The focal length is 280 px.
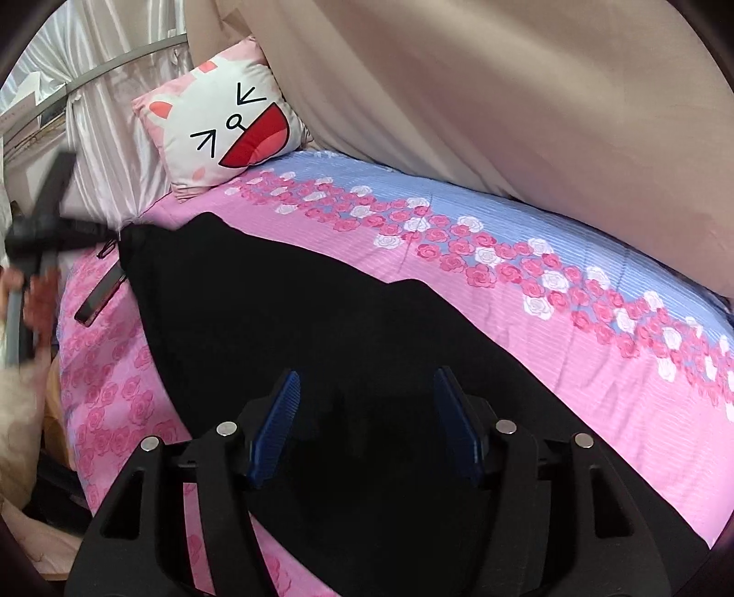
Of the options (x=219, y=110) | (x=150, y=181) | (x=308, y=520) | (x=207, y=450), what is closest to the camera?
(x=207, y=450)

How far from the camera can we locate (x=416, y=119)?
1.193ft

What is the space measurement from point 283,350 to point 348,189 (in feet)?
1.09

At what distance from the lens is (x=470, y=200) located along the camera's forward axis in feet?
1.30

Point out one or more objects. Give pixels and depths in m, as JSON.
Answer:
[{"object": "beige draped cloth", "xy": [505, 92], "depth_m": 0.217}]

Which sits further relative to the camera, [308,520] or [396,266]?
[396,266]

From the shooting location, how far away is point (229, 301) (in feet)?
0.85

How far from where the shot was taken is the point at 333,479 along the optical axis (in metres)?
0.15

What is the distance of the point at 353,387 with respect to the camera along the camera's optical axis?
19.1cm

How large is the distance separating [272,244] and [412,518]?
0.30 m

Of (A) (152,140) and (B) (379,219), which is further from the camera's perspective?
(A) (152,140)

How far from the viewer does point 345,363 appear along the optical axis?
20.5 cm

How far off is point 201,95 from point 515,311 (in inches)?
27.46

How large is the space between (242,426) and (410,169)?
19.16 inches

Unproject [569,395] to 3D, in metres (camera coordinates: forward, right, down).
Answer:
(0.187, 0.174, 0.083)

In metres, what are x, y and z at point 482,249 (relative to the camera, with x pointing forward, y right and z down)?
(0.326, 0.143, -0.062)

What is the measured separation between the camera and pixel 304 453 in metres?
0.16

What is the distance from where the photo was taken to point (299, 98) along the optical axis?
485 millimetres
